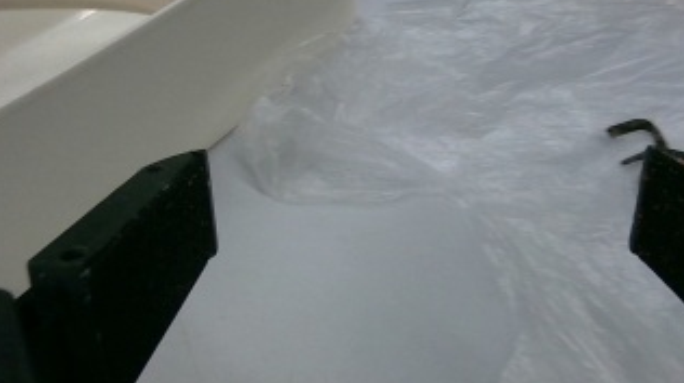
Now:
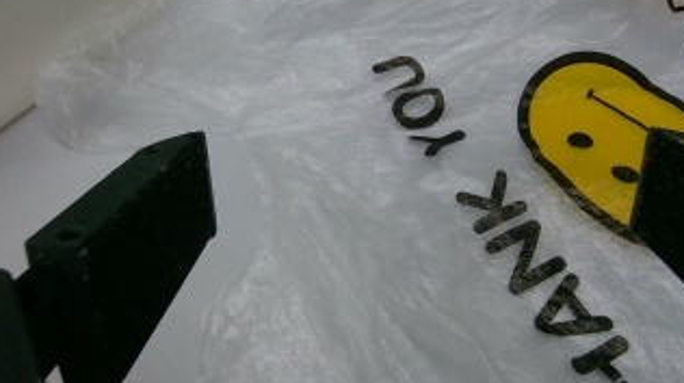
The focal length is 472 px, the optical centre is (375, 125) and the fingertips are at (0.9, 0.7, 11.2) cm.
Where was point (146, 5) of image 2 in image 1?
[349, 40]
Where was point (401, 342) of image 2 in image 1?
out of view
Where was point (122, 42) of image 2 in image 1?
[323, 79]
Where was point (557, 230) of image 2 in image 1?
out of view
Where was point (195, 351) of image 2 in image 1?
out of view
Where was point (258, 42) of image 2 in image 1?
[476, 90]
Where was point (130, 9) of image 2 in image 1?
[333, 43]
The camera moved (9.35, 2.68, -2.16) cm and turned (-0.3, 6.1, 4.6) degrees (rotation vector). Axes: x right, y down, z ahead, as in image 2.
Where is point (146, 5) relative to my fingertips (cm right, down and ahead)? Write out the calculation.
Same point in image 1: (349, 40)
Lens distortion: small
Corrected for the turn = (349, 40) rotated by (0.3, -6.1, -4.6) degrees = (291, 41)
Shift in x = 291 - 146 = 145 px
Pixels from centre = 291 - 375 = -84 px
Depth = (focal length * move right - pixels from centre * move ahead) / shift = (472 * 9.35 - (-84) * (-2.16)) / 145 = (4413.2 - 181.44) / 145 = 4231.76 / 145 = 29.2 cm
Right of the camera ≈ -14.3 cm
Down from the camera ≈ -7.5 cm
Offset = (right, down, depth) - fingertips = (-14.3, -7.5, 29.2) - (0.9, 0.7, 11.2) = (-15.2, -8.2, 18.0) cm
Between the fingers? no
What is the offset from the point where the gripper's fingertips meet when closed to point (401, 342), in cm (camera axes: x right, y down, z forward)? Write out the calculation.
Same point in image 1: out of view, so can't triangulate
Depth ≈ 18.2 cm
Right of the camera = (x - centre x) * depth / focal length = (401 - 375) * 18.2 / 472 = 1.0 cm
Down from the camera = (y - centre y) * depth / focal length = (342 - 125) * 18.2 / 472 = 8.4 cm
Offset = (right, down, depth) - fingertips = (1.0, 8.4, 18.2) - (0.9, 0.7, 11.2) = (0.1, 7.7, 7.0) cm
Between the fingers? no
